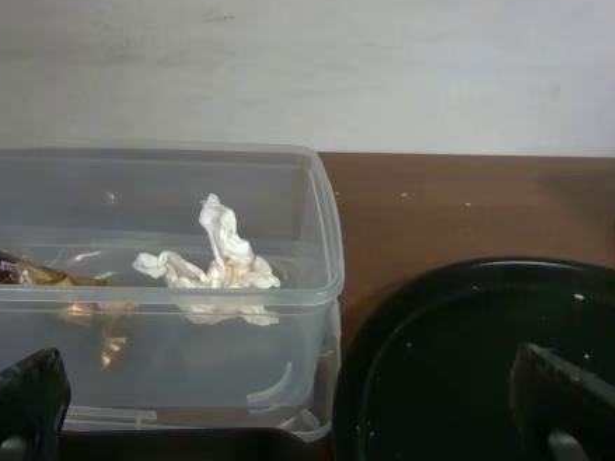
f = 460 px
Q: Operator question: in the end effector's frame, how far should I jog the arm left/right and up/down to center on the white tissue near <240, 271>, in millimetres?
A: It's 37 millimeters to the left and 112 millimeters down in the gripper's frame.
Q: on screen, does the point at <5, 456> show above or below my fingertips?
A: In the photo, the point at <5, 456> is below the fingertips.
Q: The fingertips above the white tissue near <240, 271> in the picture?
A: No.
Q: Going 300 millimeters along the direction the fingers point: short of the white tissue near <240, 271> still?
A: no
